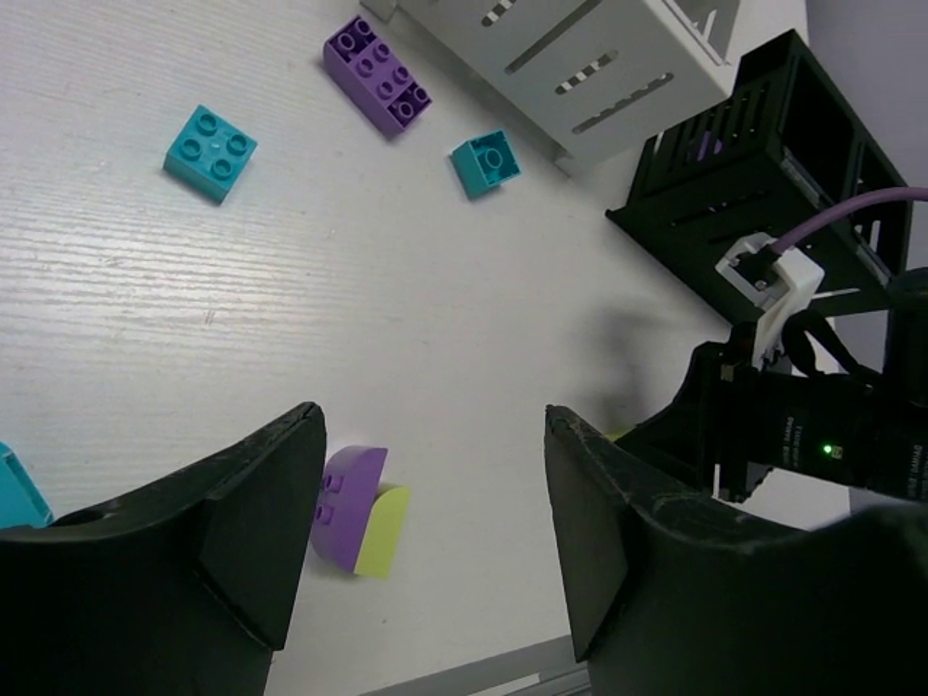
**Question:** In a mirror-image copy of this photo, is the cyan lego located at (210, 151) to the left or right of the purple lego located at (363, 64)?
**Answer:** right

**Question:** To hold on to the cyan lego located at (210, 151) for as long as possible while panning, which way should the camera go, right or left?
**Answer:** left

